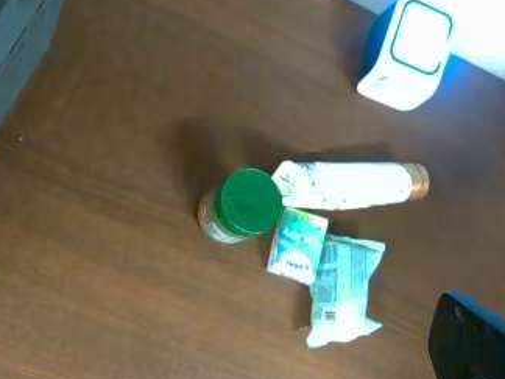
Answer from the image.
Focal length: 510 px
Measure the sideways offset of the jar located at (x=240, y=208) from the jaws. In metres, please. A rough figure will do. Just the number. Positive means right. 0.05
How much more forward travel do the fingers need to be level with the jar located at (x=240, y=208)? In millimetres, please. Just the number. 352
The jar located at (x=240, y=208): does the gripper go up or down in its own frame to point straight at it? down
